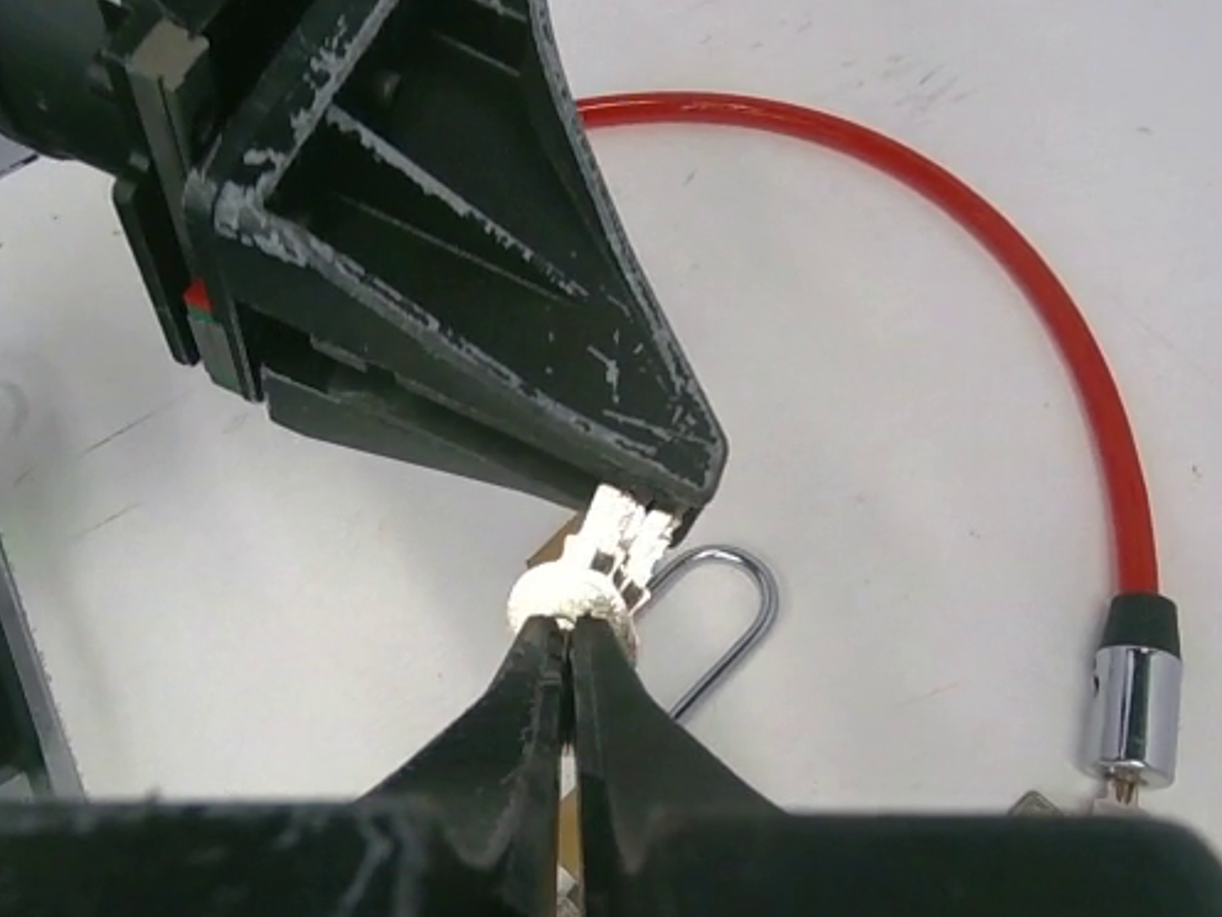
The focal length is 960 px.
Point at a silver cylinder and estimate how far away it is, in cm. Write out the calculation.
Position in the image: (1132, 743)
Endpoints: (1130, 779), (1139, 646)
Apparent span = sqrt((1139 - 1130)**2 + (779 - 646)**2) = 133 px
Physical span ~ 4.2 cm
Distance = focal length * physical span / apparent span = 960 * 4.2 / 133 = 30.3 cm
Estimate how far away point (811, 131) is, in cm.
44.5
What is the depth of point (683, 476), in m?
0.149
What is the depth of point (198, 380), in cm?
43.5
